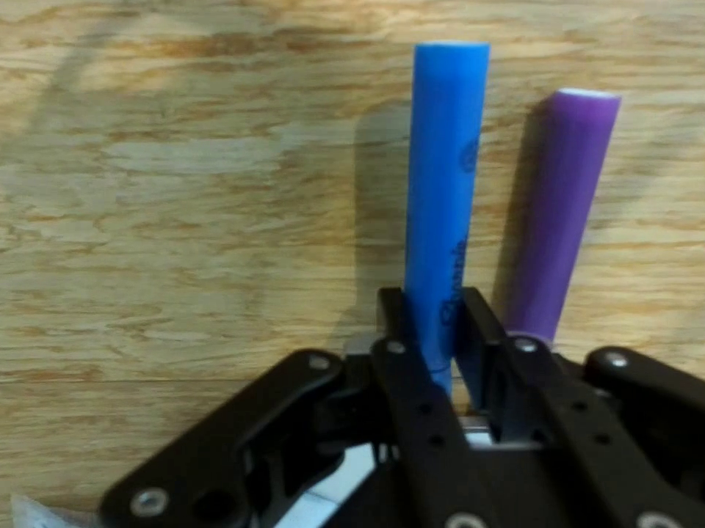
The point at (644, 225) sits 0.185 m from the camera.
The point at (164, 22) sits 0.151 m from the camera.
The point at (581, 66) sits 0.163 m from the camera.
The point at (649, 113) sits 0.170 m from the camera.
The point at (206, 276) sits 0.183 m from the camera.
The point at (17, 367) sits 0.193 m from the camera.
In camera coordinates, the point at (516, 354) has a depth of 0.125 m.
